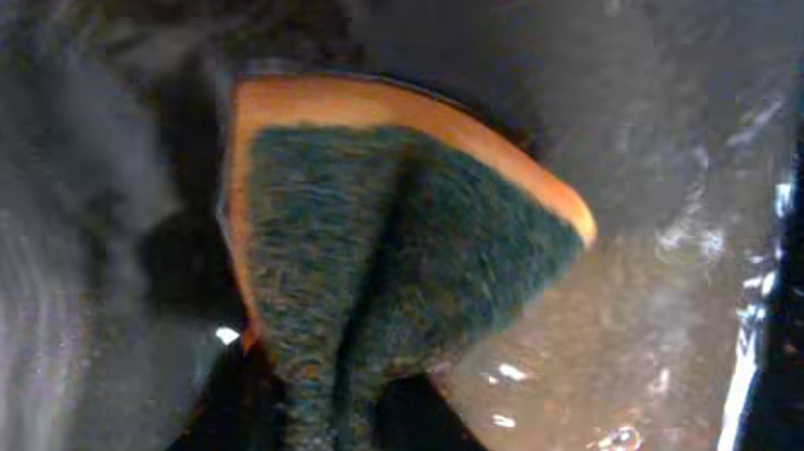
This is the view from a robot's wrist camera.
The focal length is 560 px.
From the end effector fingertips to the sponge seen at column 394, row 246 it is two centimetres.
